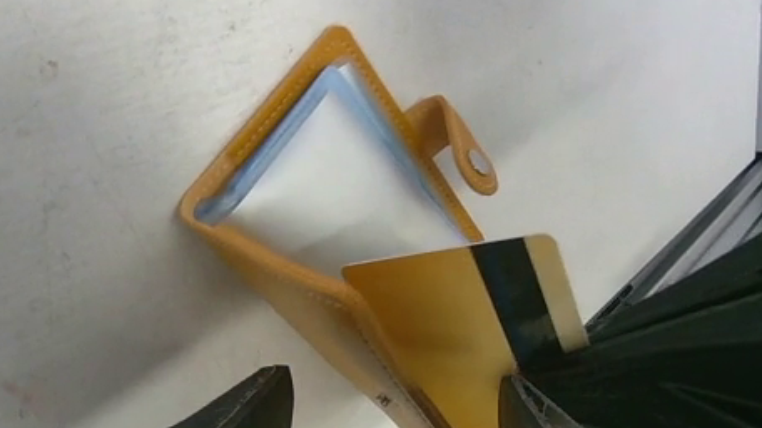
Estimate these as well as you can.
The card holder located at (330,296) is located 2.5 cm from the end effector's fingertips.
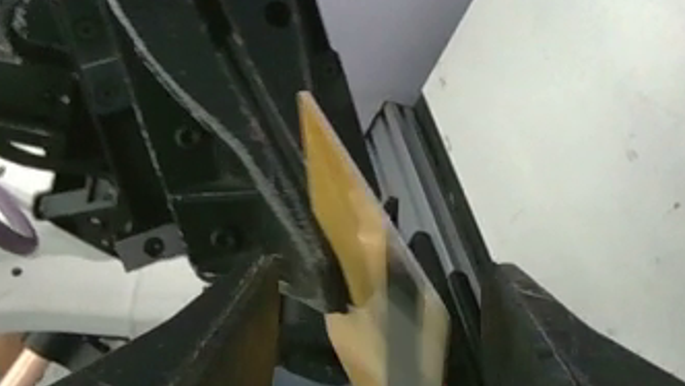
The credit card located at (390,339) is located 1.4 cm from the end effector's fingertips.
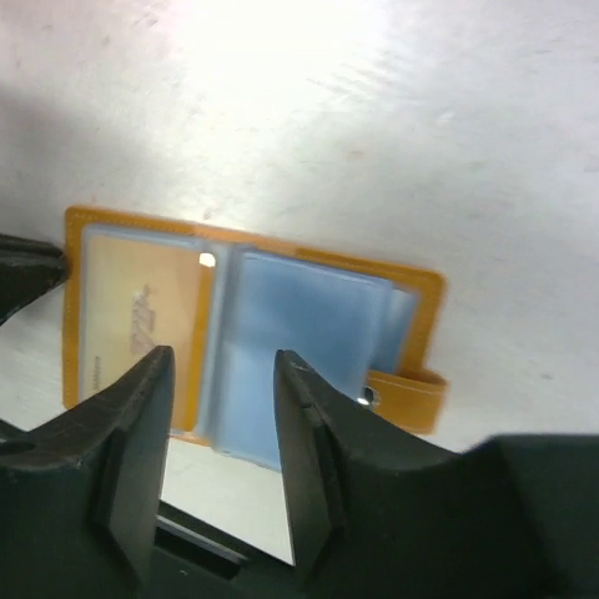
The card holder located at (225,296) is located 6.2 cm from the end effector's fingertips.
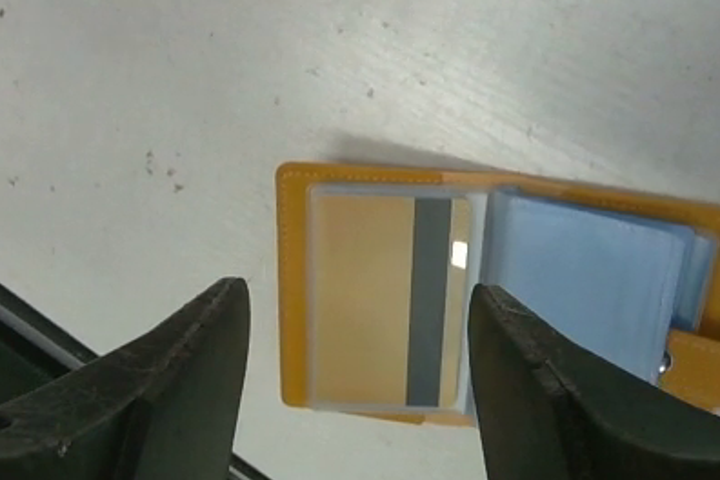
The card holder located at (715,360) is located 13.6 cm from the end effector's fingertips.
